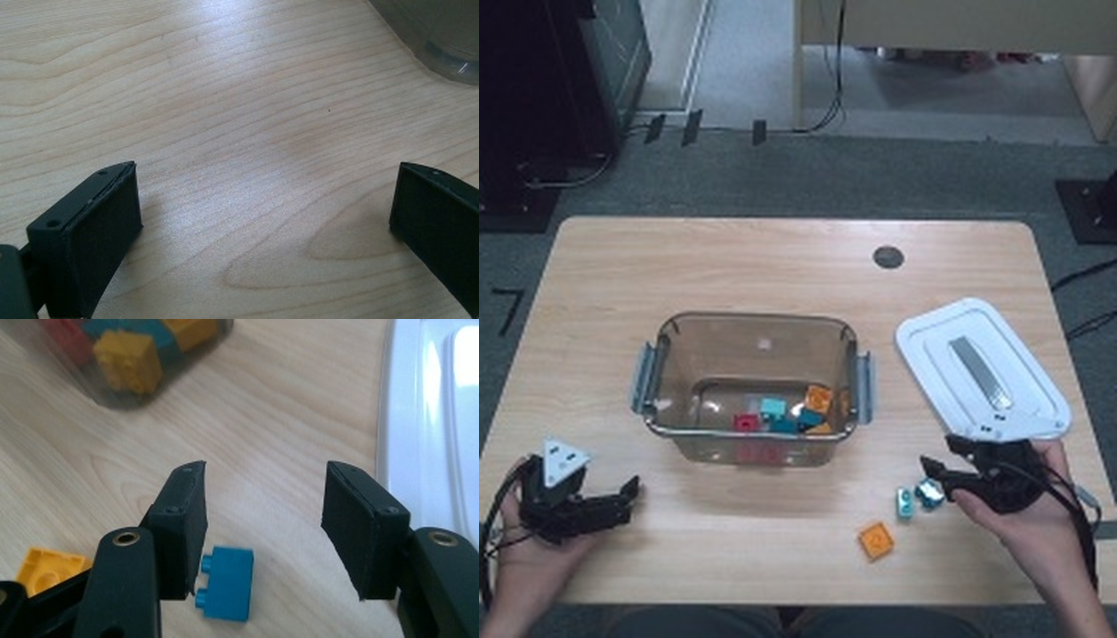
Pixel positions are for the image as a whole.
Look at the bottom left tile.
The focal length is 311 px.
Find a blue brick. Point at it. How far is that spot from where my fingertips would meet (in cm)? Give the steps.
Where the fingertips would meet: pixel (264, 484), depth ≈ 11.2 cm
Blue brick: pixel (228, 581), depth ≈ 14.0 cm
Forward = object depth − fingertip depth = 14.0 − 11.2 = 2.8 cm
Right of the fingertips ≈ -1.4 cm
Down from the fingertips ≈ 4.5 cm
Total distance = √(forward² + right² + down²) = √(2.8² + (-1.4)² + 4.5²) = 5.5 cm
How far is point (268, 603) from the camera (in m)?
0.149
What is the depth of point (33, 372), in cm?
23.6
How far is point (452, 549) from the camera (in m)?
0.064
